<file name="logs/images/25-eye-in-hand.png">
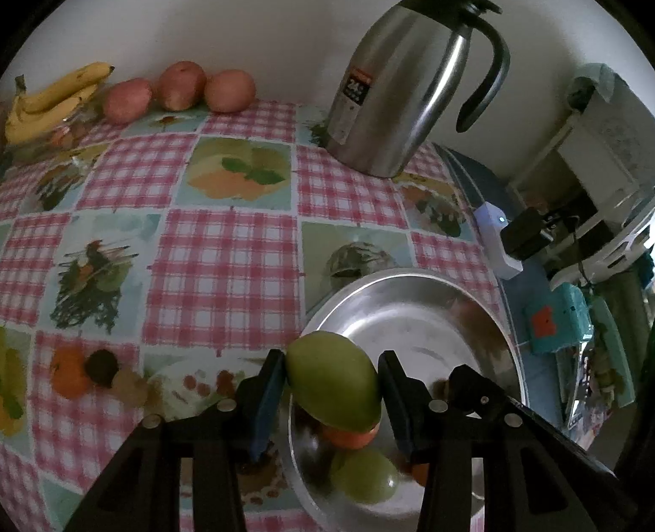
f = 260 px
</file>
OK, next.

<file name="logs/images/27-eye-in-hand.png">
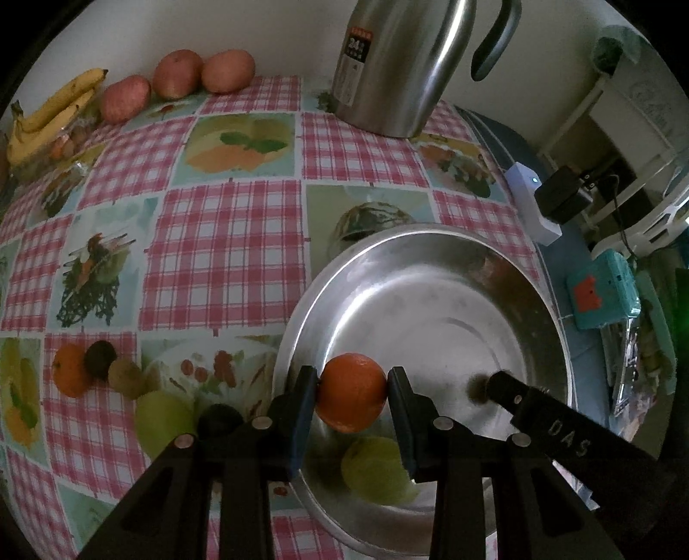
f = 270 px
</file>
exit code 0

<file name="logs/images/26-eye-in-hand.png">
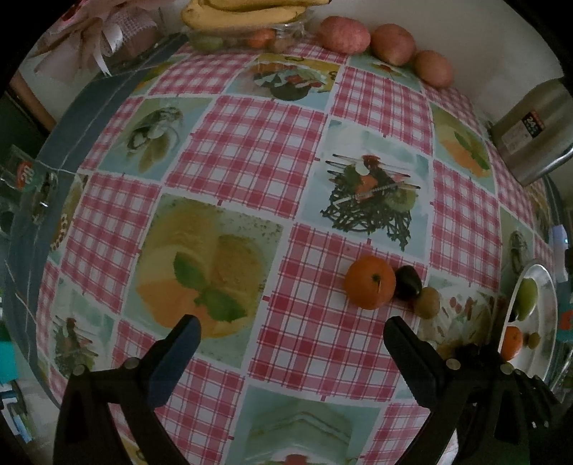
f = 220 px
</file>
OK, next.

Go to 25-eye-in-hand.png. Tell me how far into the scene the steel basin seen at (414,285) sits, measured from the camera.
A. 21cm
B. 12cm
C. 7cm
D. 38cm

A

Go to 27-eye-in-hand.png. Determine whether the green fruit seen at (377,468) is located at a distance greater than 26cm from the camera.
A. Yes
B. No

B

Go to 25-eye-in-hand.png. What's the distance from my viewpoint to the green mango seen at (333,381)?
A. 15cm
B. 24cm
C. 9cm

C

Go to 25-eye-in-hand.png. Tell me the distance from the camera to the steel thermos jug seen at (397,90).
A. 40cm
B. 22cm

B

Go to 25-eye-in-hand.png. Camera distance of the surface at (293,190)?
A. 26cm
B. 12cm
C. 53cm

A

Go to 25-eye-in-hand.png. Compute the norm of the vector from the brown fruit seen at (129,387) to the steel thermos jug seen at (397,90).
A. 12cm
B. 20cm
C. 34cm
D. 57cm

C

